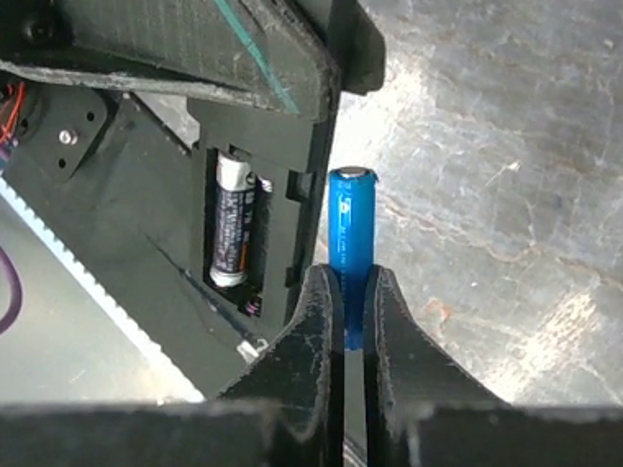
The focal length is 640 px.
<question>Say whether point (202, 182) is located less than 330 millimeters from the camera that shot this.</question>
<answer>yes</answer>
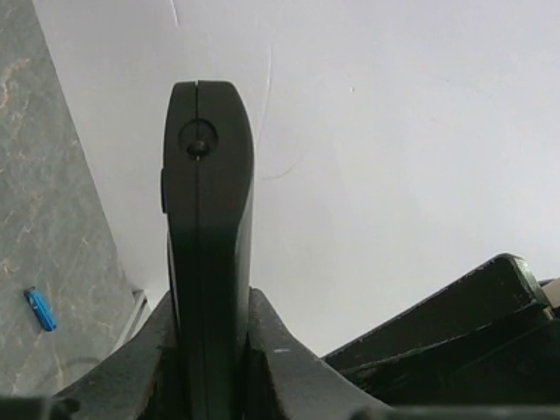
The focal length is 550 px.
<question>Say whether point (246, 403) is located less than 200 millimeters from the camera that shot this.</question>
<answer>yes</answer>
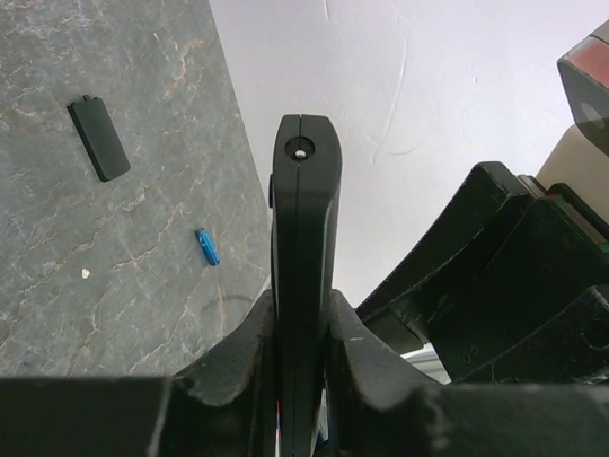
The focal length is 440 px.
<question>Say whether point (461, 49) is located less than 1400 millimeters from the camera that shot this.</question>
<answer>yes</answer>
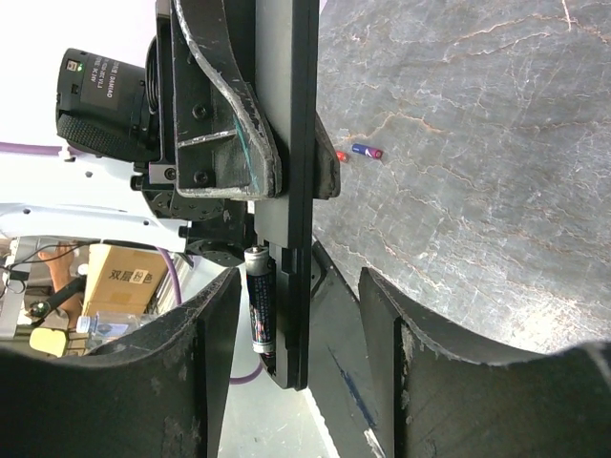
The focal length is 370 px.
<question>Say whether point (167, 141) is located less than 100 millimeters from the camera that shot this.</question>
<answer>no</answer>
